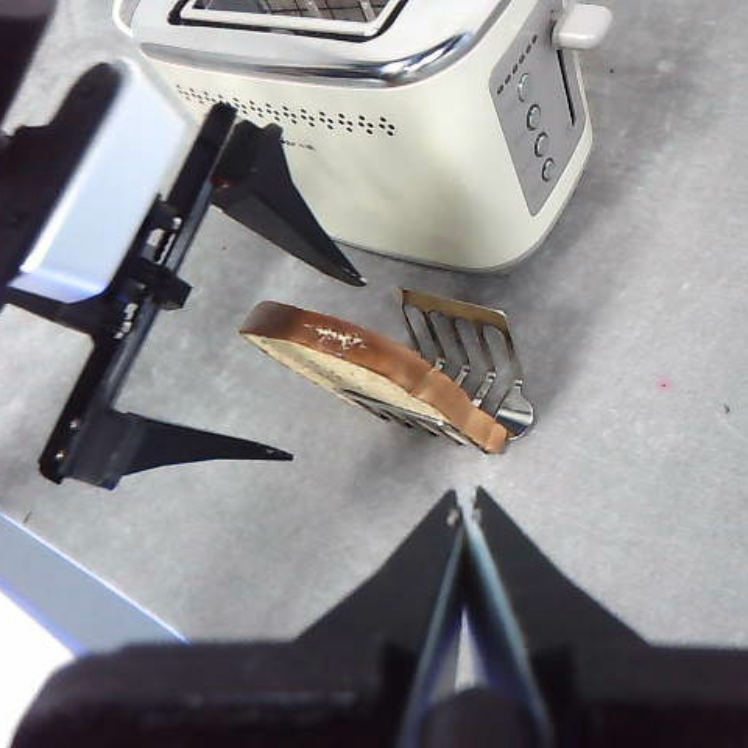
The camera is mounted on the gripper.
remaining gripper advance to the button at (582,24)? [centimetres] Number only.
30.7
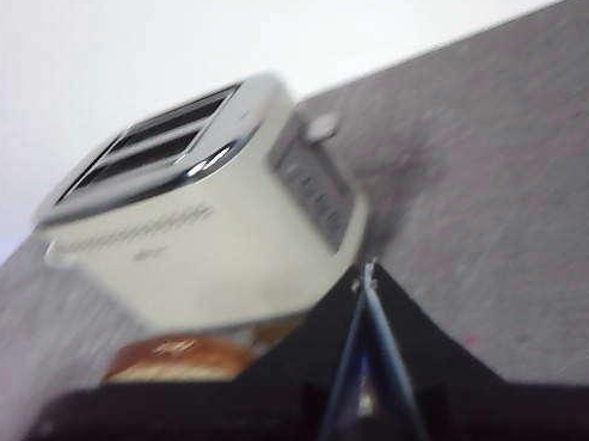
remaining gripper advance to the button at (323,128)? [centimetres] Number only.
31.8
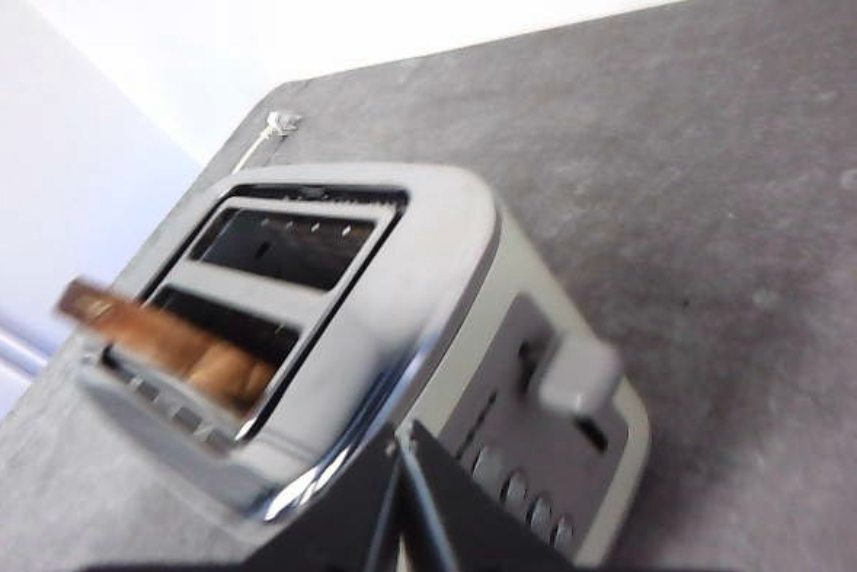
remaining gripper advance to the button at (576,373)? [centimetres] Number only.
9.4
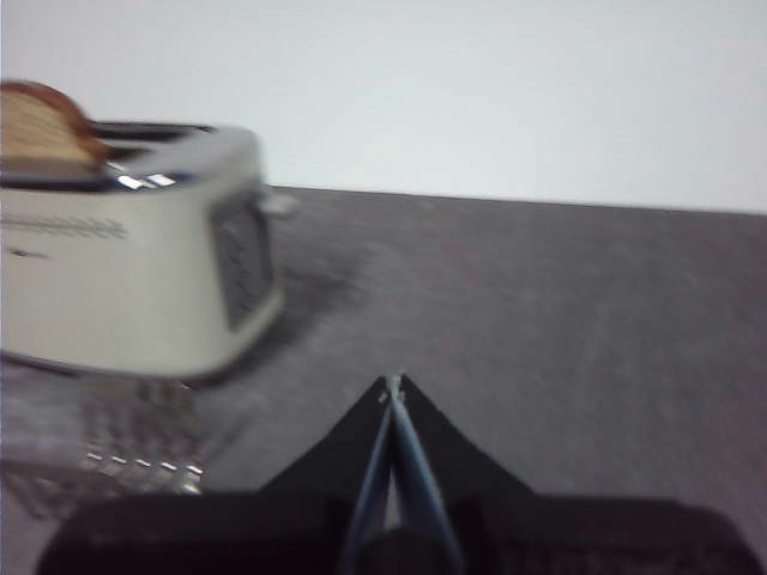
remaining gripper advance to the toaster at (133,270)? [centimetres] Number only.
24.2
